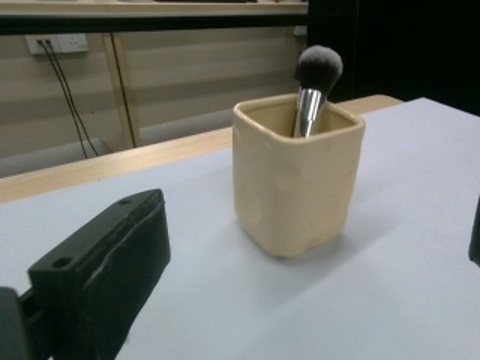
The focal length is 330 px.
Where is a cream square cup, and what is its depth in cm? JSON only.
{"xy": [294, 173], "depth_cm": 21.4}
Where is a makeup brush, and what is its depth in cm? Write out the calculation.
Location: (318, 71)
Edge pixels: (317, 127), (319, 46)
Size in the image = sqrt((319 - 317)^2 + (127 - 46)^2) = 81 px
Real size ≈ 6.3 cm
Depth = focal length * real size / size in the image = 330 * 6.3 / 81 = 25.7 cm
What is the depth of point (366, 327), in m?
0.219
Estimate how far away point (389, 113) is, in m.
0.571
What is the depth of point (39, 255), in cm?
25.2
